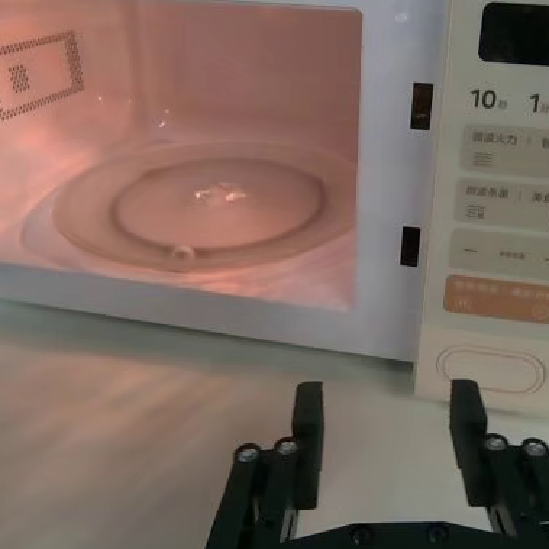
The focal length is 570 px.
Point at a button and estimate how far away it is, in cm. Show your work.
Pixel: (500, 371)
Edges: (438, 365), (543, 375)
Apparent size = sqrt((543 - 438)^2 + (375 - 365)^2) = 105 px
True size: about 6.3 cm
Depth = focal length * true size / apparent size = 570 * 6.3 / 105 = 34.2 cm
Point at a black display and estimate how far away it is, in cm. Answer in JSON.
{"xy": [520, 34], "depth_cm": 25.9}
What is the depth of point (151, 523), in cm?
29.6
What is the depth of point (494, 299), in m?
0.32
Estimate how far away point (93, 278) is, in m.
0.39
